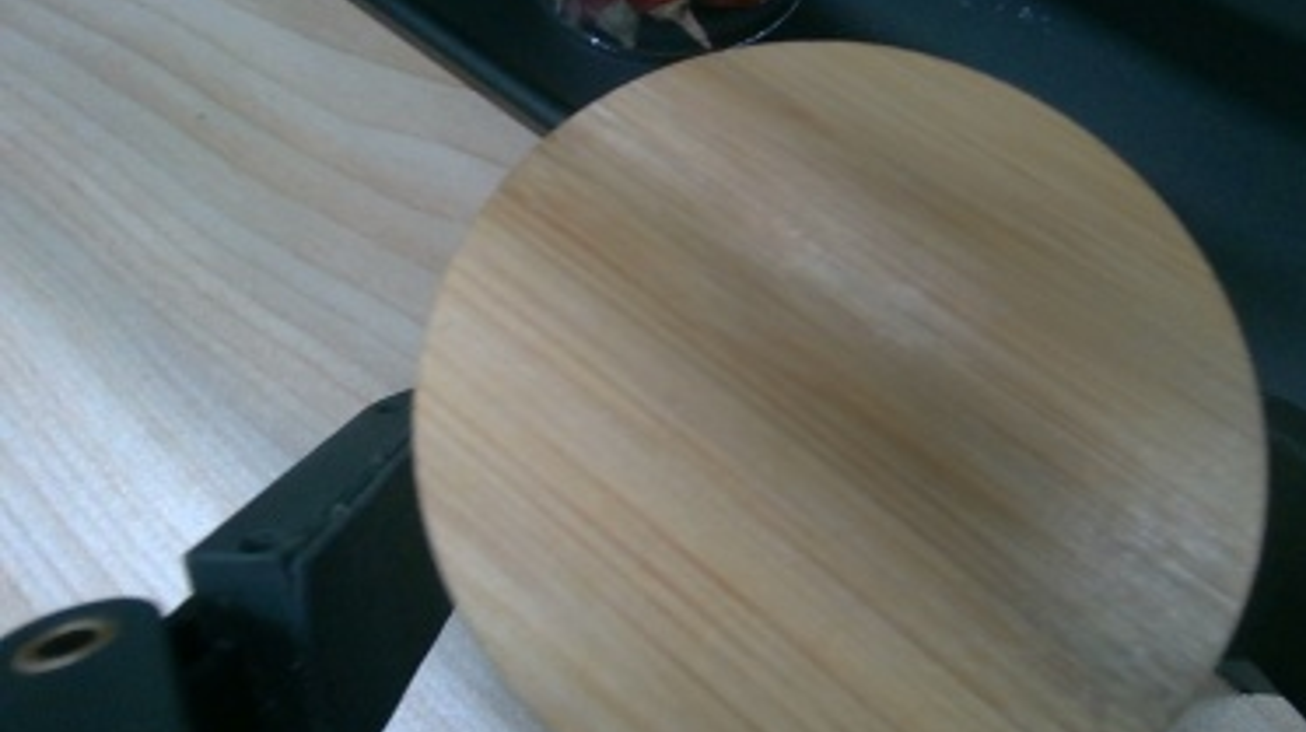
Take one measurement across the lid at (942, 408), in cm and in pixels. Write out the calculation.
Actual size ≈ 6.7 cm
Opposite edges: (414, 408), (1258, 408)
Apparent size = 1258 − 414 = 844 px
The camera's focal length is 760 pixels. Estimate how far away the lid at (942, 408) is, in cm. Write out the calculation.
Distance = focal length × actual size ÷ apparent size = 760 × 6.7 ÷ 844 = 6.0 cm
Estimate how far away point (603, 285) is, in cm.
6.3
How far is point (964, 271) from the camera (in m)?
0.064
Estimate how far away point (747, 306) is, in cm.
6.2
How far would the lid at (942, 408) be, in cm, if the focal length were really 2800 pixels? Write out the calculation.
Distance = focal length × actual size ÷ apparent size = 2800 × 6.7 ÷ 844 = 22.2 cm
